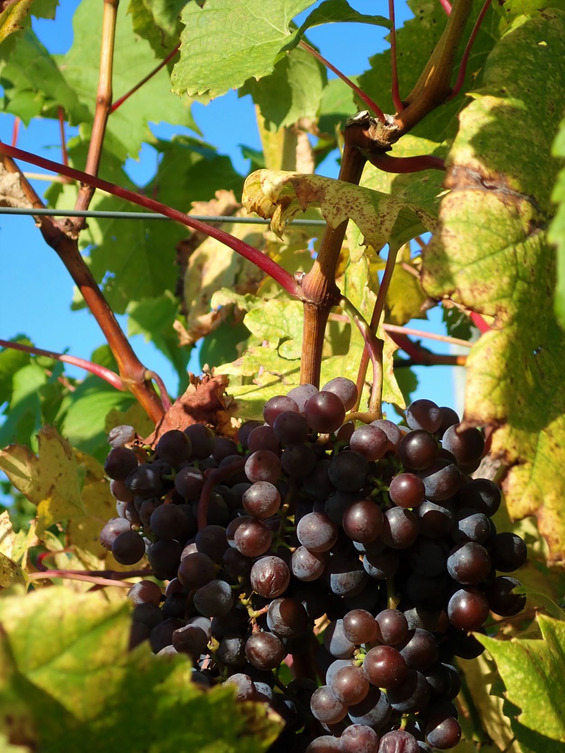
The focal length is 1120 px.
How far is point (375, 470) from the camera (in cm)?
39.3
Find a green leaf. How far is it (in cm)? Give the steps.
Position in the image: (334, 205)
Endpoints: (245, 187), (433, 224)
Apparent span = √((433 − 245)² + (224 − 187)²) = 192 px
Real span ≈ 6.6 cm
Distance from the camera = focal length × real span ÷ apparent span = 1120 × 6.6 ÷ 192 = 38.5 cm
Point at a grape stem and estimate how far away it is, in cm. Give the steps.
Position in the image: (373, 355)
Endpoints: (344, 296), (380, 416)
Apparent span = √((380 − 344)² + (416 − 296)²) = 125 px
Real span ≈ 4.9 cm
Distance from the camera = focal length × real span ÷ apparent span = 1120 × 4.9 ÷ 125 = 43.9 cm
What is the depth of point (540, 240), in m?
0.36
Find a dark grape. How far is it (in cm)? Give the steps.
Position in the image: (363, 521)
Endpoints: (359, 542), (367, 499)
Apparent span = √((367 − 359)² + (542 − 499)²) = 44 px
Real span ≈ 1.4 cm
Distance from the camera = focal length × real span ÷ apparent span = 1120 × 1.4 ÷ 44 = 35.6 cm
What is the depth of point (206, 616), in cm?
39.5
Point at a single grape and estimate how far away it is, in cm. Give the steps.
Position in the image: (468, 608)
Endpoints: (461, 628), (475, 588)
Apparent span = √((475 − 461)² + (628 − 588)²) = 42 px
Real span ≈ 1.5 cm
Distance from the camera = focal length × real span ÷ apparent span = 1120 × 1.5 ÷ 42 = 40.0 cm
